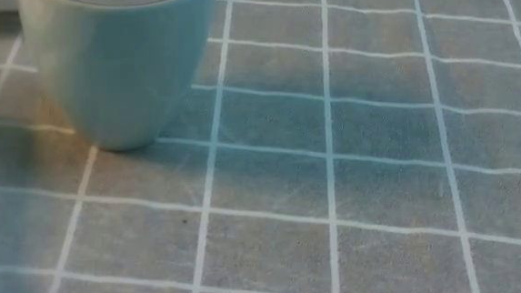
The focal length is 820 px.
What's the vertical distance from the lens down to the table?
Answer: The camera is 223 millimetres above the table.
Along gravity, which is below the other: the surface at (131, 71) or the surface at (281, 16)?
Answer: Of the surface at (131, 71) and the surface at (281, 16), the surface at (281, 16) is lower.
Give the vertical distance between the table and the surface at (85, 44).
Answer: Relative to the table, the height of the surface at (85, 44) is 59 millimetres.
